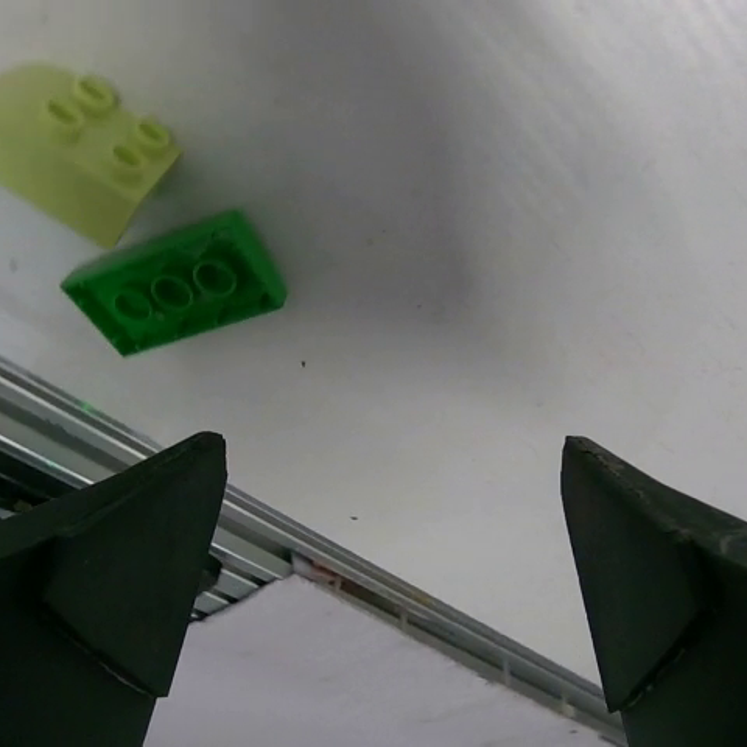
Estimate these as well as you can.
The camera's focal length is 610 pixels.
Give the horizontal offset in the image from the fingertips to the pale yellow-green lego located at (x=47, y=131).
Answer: left 8.0 cm
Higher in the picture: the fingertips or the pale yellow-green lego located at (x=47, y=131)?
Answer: the pale yellow-green lego located at (x=47, y=131)
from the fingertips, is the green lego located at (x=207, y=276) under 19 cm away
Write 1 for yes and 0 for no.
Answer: 1
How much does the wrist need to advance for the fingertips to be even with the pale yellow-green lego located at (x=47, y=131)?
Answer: around 5.1 cm
